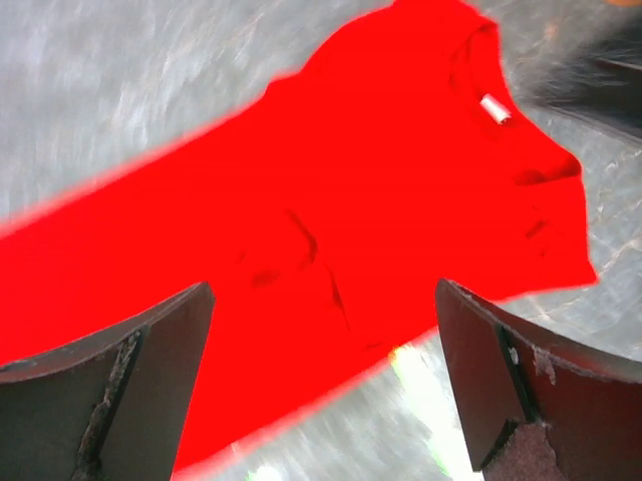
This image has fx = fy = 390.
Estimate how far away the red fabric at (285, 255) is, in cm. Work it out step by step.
True size ≈ 22.9 cm
Edges: (225, 122), (343, 381)
Size in the image = √((343 - 225)² + (381 - 122)²) = 285 px
Depth = focal length × true size / size in the image = 390 × 22.9 / 285 = 31.3 cm
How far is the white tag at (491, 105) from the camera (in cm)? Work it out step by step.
True size ≈ 2.8 cm
Edges: (483, 97), (505, 120)
Size in the image = √((505 - 483)² + (120 - 97)²) = 32 px
Depth = focal length × true size / size in the image = 390 × 2.8 / 32 = 34.1 cm
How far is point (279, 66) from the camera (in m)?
0.34
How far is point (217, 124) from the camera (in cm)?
32.7
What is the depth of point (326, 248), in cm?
31.2
